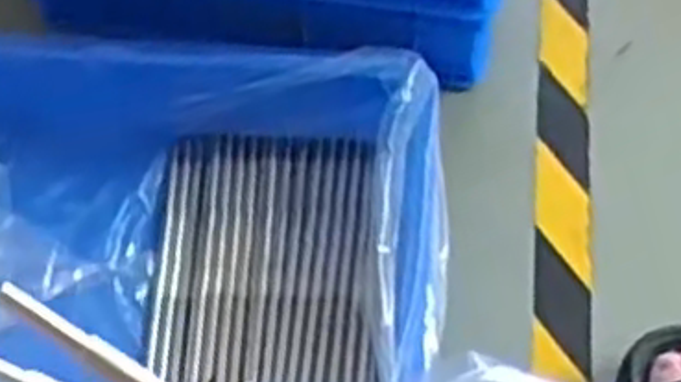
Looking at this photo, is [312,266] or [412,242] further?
[312,266]

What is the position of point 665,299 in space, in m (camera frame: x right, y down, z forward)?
(0.422, 0.141, 1.603)

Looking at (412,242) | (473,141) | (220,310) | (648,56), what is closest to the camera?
(412,242)

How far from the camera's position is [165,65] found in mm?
992

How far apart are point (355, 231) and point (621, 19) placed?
0.785 metres

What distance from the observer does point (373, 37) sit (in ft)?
3.307

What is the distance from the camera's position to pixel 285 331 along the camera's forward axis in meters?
0.915

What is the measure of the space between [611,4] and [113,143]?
0.837m

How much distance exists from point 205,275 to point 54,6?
0.307 m

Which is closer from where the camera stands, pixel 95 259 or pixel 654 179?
pixel 95 259

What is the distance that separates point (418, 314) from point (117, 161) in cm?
32.7

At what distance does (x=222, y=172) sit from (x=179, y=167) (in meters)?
0.037

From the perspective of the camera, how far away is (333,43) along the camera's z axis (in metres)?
1.018

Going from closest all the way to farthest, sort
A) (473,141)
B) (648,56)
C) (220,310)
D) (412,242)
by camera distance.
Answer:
1. (412,242)
2. (220,310)
3. (473,141)
4. (648,56)

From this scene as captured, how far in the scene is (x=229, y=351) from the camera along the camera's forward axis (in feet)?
3.004

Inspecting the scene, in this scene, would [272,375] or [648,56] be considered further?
[648,56]

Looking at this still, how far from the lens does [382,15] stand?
1000 millimetres

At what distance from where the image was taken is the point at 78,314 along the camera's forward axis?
93.9cm

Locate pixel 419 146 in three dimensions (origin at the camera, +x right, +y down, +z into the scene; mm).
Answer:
(57, -32, 884)

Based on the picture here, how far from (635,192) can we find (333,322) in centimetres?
80.4

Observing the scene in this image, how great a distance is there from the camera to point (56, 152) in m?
0.997

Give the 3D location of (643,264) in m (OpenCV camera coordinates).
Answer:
(0.400, 0.097, 1.629)

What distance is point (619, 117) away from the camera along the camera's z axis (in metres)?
1.617
